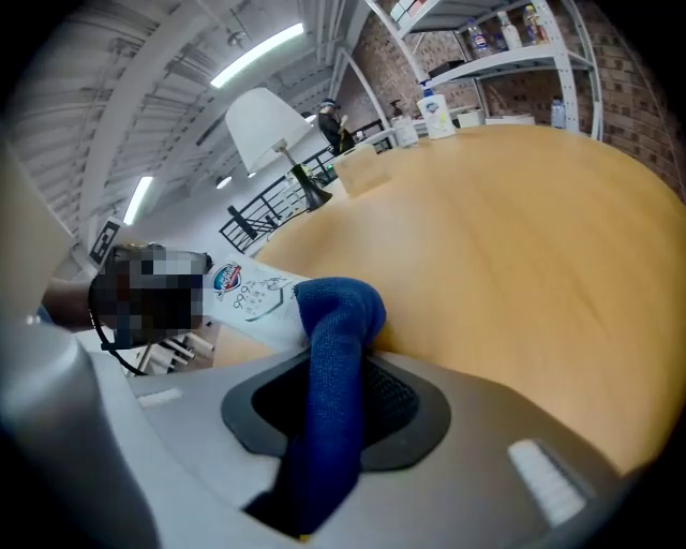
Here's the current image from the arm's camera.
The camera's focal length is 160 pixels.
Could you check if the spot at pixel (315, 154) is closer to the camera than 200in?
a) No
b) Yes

b

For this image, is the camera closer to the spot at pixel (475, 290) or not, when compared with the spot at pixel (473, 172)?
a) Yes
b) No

a

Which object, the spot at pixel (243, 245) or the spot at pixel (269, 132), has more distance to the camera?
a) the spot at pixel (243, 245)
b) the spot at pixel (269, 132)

a

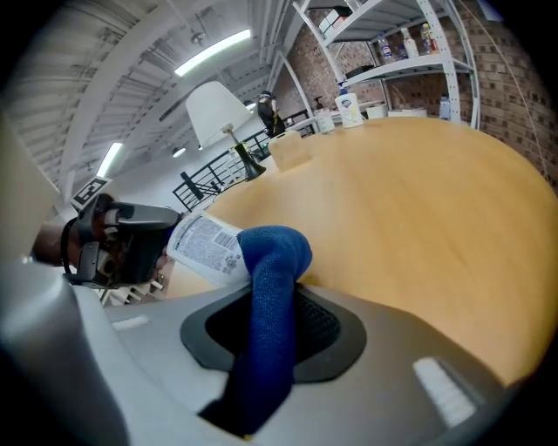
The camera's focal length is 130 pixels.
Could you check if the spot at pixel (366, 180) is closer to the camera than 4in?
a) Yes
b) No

b

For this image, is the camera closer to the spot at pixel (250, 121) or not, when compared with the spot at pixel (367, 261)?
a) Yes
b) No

b

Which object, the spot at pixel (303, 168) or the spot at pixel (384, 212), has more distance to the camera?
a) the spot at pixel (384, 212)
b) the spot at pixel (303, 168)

b

